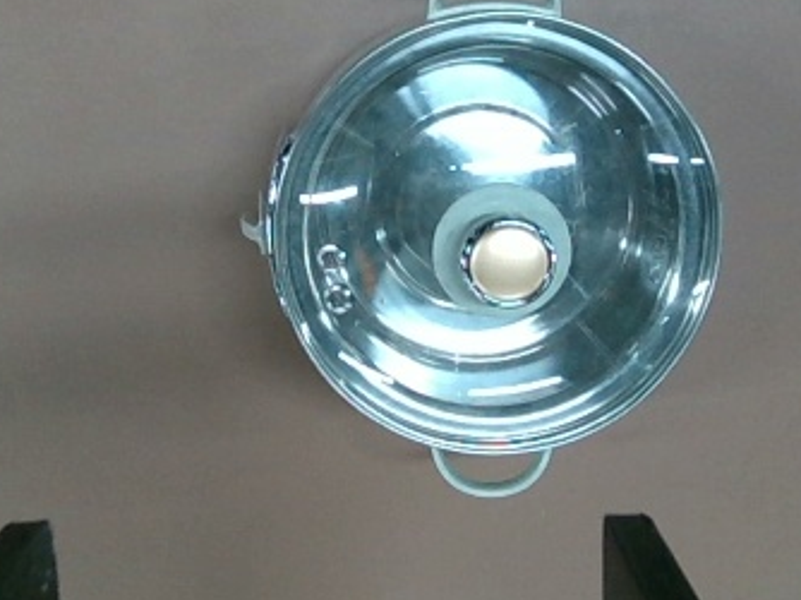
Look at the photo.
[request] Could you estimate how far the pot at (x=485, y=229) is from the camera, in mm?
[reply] 450 mm.
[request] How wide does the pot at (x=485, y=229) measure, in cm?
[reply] 24.1 cm.
